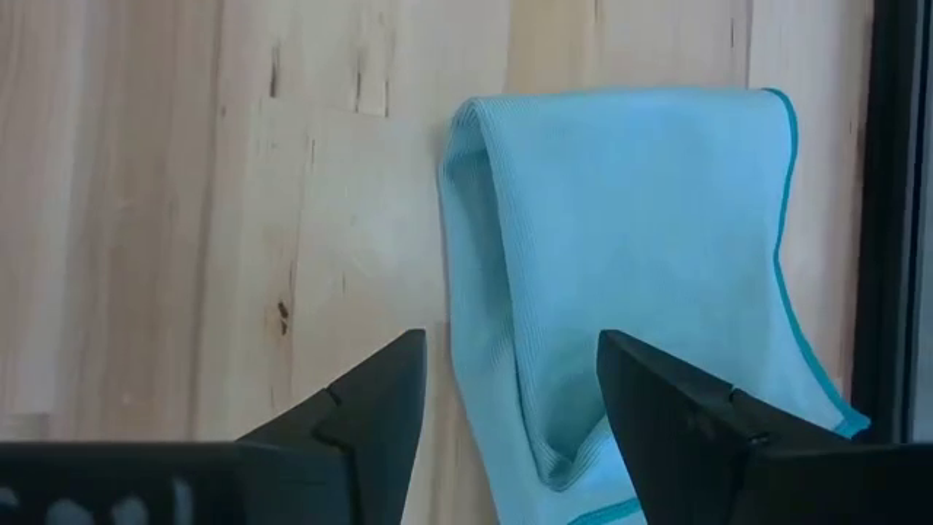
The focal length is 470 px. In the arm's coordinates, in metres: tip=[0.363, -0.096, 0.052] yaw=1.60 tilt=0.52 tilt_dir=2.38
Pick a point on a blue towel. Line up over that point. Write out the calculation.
Blue towel: at (627, 263)
Spot straight below the gripper: (429, 315)
Offset right in the picture ≈ 0.078 m
Offset up in the picture ≈ 0.019 m
Picture right, in the arm's axes = (cos(yaw), sin(yaw)) = (cos(1.60), sin(1.60)) = (-0.029, 1.000)
Picture up, in the arm's axes = (-sin(yaw), cos(yaw)) = (-1.000, -0.029)
Move = offset right × picture right + offset up × picture up = 0.078 × (-0.029, 1.000) + 0.019 × (-1.000, -0.029) = (-0.021, 0.077) m
Goal = tip + move = (0.363, -0.096) + (-0.021, 0.077) = (0.342, -0.019) m
Distance to move = √((-0.021)² + 0.077²) = 0.080 m
Lined up before the move (within 0.02 m)? 0.080 ≥ 0.02, so no
